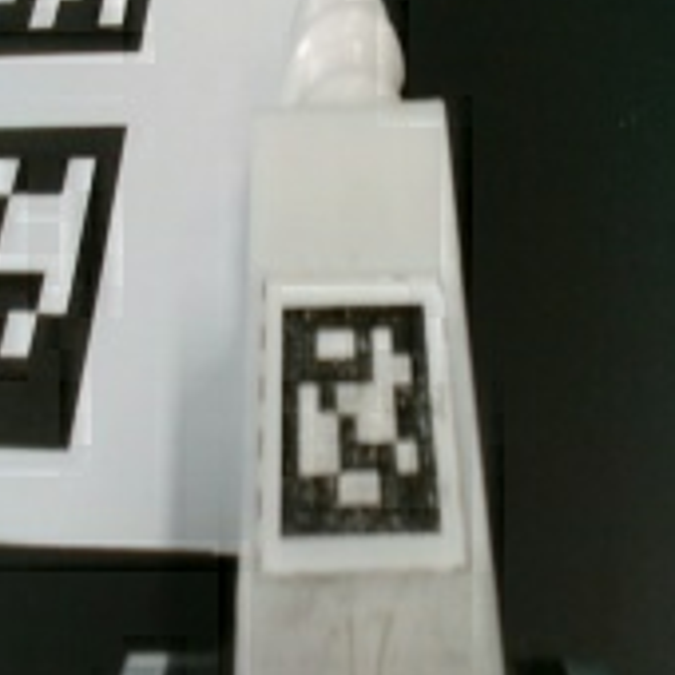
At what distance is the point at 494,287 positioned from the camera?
126mm

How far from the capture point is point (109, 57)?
6.19 inches

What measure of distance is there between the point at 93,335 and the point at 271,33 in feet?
0.198

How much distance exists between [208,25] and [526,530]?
10.3cm

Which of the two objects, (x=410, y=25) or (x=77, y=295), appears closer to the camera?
(x=77, y=295)

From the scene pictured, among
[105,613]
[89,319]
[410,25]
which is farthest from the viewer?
[410,25]

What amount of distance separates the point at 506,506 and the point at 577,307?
2.9cm

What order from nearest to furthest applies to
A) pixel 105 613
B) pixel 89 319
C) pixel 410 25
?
pixel 105 613
pixel 89 319
pixel 410 25

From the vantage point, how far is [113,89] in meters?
0.153

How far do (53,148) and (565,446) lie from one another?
0.390 ft

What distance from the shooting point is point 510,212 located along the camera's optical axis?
132 millimetres

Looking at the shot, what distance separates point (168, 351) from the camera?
0.414 feet

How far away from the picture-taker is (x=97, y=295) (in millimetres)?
132

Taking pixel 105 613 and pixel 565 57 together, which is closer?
pixel 105 613

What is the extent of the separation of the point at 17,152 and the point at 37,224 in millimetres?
16

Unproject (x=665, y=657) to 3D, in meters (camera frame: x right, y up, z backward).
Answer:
(0.052, -0.029, -0.100)

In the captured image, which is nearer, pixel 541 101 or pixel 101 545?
pixel 101 545

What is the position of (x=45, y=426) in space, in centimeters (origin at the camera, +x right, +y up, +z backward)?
(-5.8, -1.0, -12.2)

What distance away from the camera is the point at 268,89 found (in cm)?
14.9

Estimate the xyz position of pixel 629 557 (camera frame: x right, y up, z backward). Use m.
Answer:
(0.049, -0.021, -0.106)

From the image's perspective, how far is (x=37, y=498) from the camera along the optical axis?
117 millimetres

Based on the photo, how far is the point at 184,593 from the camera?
0.357 ft

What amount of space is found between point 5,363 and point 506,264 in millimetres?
103
